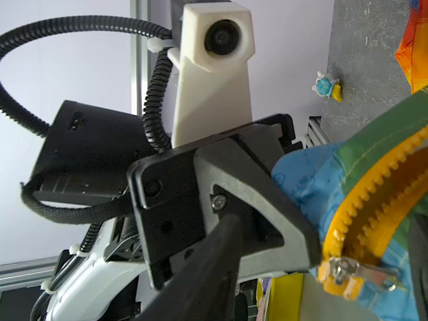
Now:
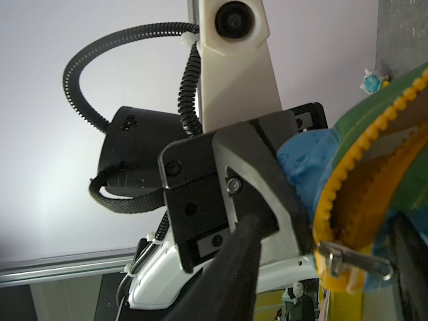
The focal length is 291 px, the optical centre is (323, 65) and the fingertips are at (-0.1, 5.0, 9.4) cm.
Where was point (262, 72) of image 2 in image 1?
[239, 87]
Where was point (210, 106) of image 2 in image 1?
[185, 118]
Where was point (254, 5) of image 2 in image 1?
[243, 24]
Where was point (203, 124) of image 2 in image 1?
[173, 134]
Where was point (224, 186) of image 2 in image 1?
[207, 202]
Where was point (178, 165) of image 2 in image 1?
[158, 184]
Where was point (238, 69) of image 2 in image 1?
[217, 84]
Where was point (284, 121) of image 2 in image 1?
[267, 138]
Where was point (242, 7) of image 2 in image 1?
[231, 25]
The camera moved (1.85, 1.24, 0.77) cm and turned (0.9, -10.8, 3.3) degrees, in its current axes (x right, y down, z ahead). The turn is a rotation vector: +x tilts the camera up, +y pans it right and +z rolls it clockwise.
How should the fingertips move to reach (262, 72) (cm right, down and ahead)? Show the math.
Same point in image 1: (239, 87)
Lens distortion: small
Without the rotation = (239, 87) rotated by (-0.9, 10.8, -3.3) degrees = (297, 94)
Disparity in x = 297 - 262 = 35 px
Pixels from centre = 297 - 323 = -26 px
Depth = (focal length × move right - pixels from centre × move ahead) / disparity = (291 × 1.85 - (-26) × 0.77) / 35 = (538.35 - (-20.02)) / 35 = 558.37 / 35 = 16.0 cm
Right of the camera = (x - centre x) × depth / focal length = (262 - 323) × 16.0 / 291 = -3.4 cm
Down from the camera = (y - centre y) × depth / focal length = (72 - 65) × 16.0 / 291 = 0.4 cm
From the fingertips = (right, down, depth) - fingertips = (-3.4, 0.4, 16.0) - (-0.1, 5.0, 9.4) = (-3.3, -4.6, 6.6) cm
Would the fingertips close on that exact spot? no
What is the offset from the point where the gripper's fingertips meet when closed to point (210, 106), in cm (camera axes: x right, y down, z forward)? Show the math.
Same point in image 1: (185, 118)
Lens distortion: small
Without the rotation = (185, 118) rotated by (-0.9, 10.8, -3.3) degrees = (250, 125)
Disparity in x = 250 - 210 = 40 px
Pixels from centre = 250 - 323 = -73 px
Depth = (focal length × move right - pixels from centre × move ahead) / disparity = (291 × 1.85 - (-73) × 0.77) / 40 = (538.35 - (-56.21)) / 40 = 594.56 / 40 = 14.9 cm
Right of the camera = (x - centre x) × depth / focal length = (210 - 323) × 14.9 / 291 = -5.8 cm
Down from the camera = (y - centre y) × depth / focal length = (106 - 65) × 14.9 / 291 = 2.1 cm
From the fingertips = (right, down, depth) - fingertips = (-5.8, 2.1, 14.9) - (-0.1, 5.0, 9.4) = (-5.7, -2.9, 5.5) cm
Would the fingertips close on that exact spot? no
